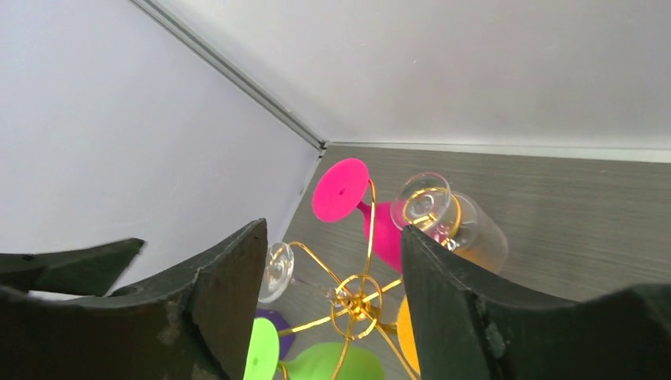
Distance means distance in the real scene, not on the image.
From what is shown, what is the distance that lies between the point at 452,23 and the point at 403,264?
1.391 ft

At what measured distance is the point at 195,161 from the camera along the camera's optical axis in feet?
2.74

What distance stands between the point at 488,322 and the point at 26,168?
0.83 metres

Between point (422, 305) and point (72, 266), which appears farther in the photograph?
point (72, 266)

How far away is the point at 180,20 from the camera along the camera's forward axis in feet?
2.45

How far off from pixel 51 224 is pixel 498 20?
2.775 feet

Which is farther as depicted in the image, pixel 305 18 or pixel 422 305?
pixel 305 18

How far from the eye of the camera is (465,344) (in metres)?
0.07

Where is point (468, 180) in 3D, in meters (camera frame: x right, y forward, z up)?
(0.254, 0.661, 0.021)

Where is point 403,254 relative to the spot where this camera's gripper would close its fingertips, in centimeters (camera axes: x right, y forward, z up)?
(3.0, -0.9, -0.9)

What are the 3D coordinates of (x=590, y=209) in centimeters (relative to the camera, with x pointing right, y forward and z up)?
(37.9, 50.7, -2.7)

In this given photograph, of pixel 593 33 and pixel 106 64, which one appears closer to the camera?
pixel 593 33

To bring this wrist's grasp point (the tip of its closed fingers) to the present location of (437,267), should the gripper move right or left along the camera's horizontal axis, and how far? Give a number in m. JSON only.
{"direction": "right", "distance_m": 0.030}

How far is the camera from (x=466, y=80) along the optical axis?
542mm

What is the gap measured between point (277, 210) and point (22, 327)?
0.98 metres

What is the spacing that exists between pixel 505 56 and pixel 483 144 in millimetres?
236

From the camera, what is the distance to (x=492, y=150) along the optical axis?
657mm

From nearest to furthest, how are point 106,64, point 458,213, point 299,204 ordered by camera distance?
point 458,213 < point 106,64 < point 299,204

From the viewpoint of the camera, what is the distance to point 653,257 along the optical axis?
0.44 metres

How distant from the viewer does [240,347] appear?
0.376 ft

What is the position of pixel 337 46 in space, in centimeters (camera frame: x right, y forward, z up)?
(0.0, 60.4, 25.6)

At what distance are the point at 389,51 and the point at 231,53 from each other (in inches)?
16.37

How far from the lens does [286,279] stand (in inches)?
14.51

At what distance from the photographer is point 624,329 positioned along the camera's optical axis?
0.04 meters

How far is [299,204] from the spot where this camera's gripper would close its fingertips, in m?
0.83

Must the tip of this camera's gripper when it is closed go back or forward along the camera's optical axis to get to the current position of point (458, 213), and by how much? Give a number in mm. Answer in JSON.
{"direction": "forward", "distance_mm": 121}

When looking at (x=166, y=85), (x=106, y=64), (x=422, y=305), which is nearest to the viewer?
(x=422, y=305)
